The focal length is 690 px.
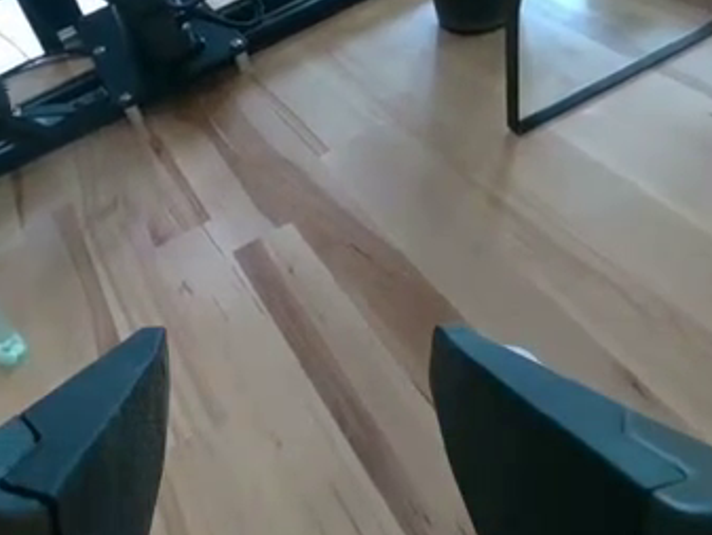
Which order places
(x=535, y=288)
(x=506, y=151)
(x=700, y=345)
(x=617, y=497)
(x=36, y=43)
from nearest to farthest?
(x=617, y=497) < (x=700, y=345) < (x=535, y=288) < (x=506, y=151) < (x=36, y=43)

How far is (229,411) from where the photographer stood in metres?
0.37

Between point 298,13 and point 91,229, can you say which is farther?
point 298,13

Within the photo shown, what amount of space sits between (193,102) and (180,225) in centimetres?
15.5

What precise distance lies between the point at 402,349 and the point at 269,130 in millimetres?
237

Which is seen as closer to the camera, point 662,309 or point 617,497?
point 617,497

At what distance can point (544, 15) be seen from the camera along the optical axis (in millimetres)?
571

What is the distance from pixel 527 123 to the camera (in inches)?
19.07

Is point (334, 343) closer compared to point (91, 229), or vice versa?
point (334, 343)

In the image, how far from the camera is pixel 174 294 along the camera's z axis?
0.43 meters

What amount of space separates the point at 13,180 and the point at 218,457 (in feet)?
1.13

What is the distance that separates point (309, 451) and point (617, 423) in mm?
282

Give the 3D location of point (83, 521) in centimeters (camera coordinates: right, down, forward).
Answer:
(-2.6, 2.4, 6.3)

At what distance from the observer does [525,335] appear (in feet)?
1.23

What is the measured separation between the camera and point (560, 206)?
0.43m

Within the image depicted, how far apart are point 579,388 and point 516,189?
371mm

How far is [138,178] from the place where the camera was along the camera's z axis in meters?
0.52

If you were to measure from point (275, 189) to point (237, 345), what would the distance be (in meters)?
0.14

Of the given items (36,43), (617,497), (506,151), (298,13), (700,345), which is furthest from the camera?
(36,43)

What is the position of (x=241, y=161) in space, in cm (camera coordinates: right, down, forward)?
(-8.8, -8.1, 51.4)

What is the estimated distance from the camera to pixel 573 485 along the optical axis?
7.4cm

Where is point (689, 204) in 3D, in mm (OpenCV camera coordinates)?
(184, -36, 416)

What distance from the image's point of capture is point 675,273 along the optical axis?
385 millimetres
